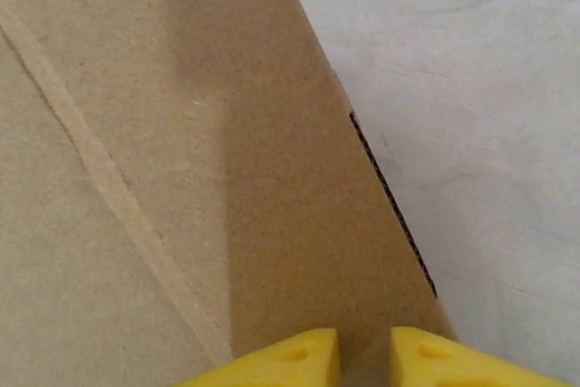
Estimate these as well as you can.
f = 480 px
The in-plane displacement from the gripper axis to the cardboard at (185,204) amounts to 1.3 inches left and 1.1 inches up.
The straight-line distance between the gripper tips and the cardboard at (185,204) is 1.8 inches.
